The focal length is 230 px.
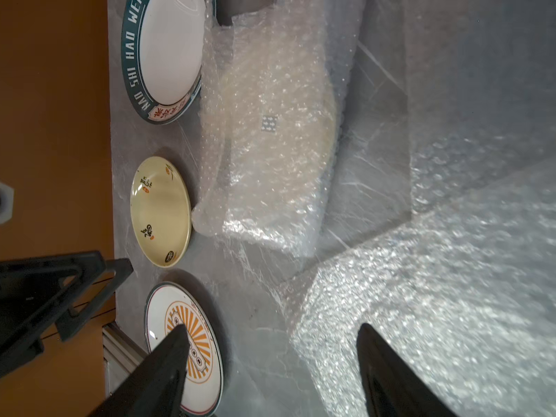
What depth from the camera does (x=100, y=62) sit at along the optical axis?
1.446 ft

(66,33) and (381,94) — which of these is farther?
(66,33)

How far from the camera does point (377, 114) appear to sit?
18.8 centimetres

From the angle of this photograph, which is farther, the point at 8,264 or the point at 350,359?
the point at 350,359

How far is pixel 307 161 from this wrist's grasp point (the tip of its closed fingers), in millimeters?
128

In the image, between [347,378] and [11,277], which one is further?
[347,378]

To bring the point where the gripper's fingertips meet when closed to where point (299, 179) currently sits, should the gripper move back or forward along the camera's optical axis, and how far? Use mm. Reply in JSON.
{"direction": "forward", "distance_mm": 96}

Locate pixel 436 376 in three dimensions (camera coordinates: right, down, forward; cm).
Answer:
(12.0, 11.9, 18.2)

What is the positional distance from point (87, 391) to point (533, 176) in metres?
0.806

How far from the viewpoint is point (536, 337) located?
0.494 feet

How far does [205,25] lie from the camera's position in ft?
0.736

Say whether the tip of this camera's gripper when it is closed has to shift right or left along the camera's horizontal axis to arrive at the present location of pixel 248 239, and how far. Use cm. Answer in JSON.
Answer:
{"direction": "left", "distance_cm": 2.4}

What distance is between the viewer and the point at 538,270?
0.148 metres

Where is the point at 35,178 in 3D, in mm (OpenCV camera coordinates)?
(-425, -49, 398)

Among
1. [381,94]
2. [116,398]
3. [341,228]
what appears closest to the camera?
[116,398]

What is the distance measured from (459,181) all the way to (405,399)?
151 mm

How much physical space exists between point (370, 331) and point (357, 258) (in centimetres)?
12.5

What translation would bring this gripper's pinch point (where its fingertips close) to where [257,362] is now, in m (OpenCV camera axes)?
(-0.024, 0.124, 0.188)

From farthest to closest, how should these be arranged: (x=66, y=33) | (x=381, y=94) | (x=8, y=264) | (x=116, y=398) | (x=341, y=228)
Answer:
(x=66, y=33), (x=341, y=228), (x=381, y=94), (x=8, y=264), (x=116, y=398)

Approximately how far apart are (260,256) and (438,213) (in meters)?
0.173

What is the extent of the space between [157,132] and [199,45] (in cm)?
14.1

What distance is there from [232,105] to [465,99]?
0.176 m

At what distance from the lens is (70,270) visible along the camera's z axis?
16.1cm

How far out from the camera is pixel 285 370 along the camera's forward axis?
262 millimetres

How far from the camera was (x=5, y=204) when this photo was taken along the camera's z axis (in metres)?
0.196

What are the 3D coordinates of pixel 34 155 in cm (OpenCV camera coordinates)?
(-42.2, -8.6, 39.2)

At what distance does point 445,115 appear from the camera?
0.165 metres
